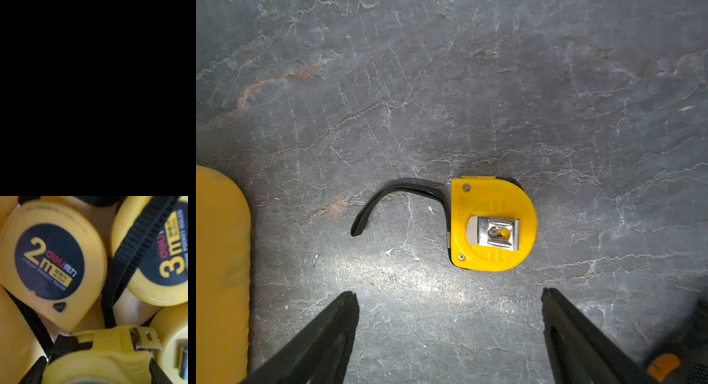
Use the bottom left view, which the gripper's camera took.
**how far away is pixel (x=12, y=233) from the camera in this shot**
7.0 centimeters.

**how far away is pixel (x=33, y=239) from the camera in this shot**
7.0 centimeters.

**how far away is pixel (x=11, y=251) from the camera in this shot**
7.2 centimeters.

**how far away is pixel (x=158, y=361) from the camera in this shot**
8.6 centimeters.

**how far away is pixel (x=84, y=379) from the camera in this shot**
6.6 centimeters.

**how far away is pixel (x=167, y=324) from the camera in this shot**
8.7 centimeters.

